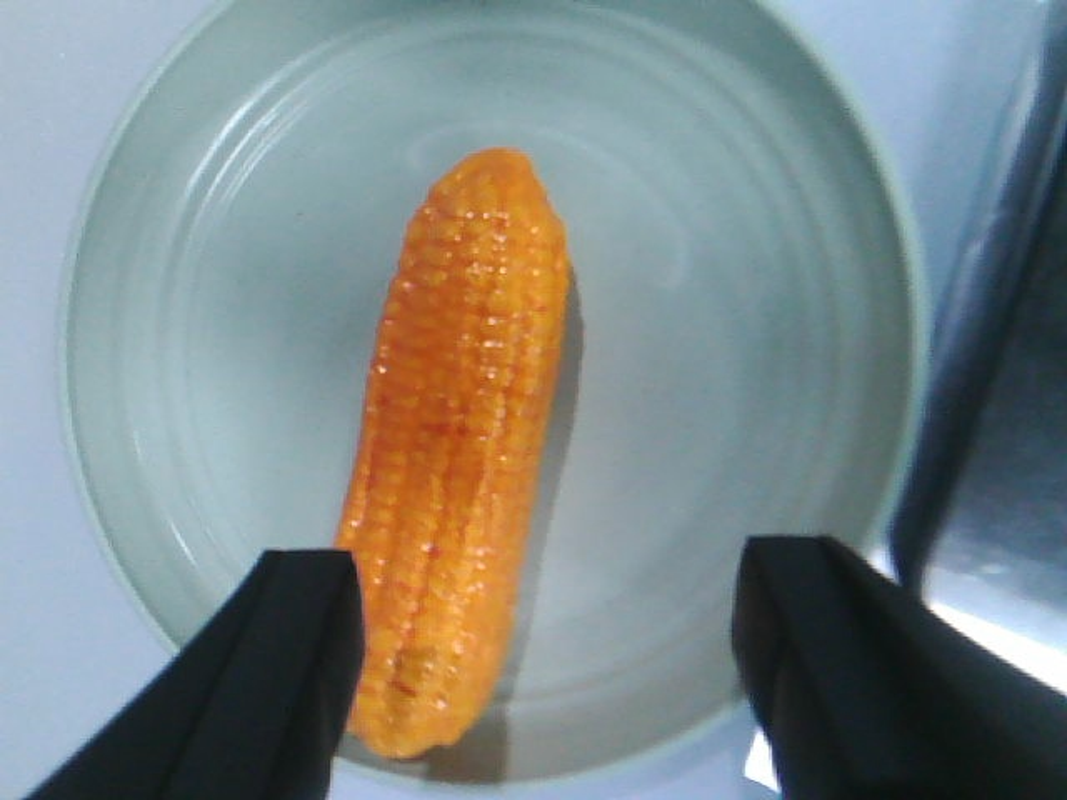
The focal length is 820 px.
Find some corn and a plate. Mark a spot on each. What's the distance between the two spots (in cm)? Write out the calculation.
Corn: at (460, 382), depth ≈ 16.8 cm
Plate: at (739, 387), depth ≈ 19.1 cm
Difference across the image ≈ 6.3 cm
Depth difference = 19.1 - 16.8 = 2.3 cm
Straight-line distance = √(difference across the image² + depth difference²) = √(6.3² + 2.3²) = 6.7 cm
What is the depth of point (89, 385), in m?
0.205
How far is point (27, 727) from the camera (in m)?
0.238
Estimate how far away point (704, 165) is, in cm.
18.9
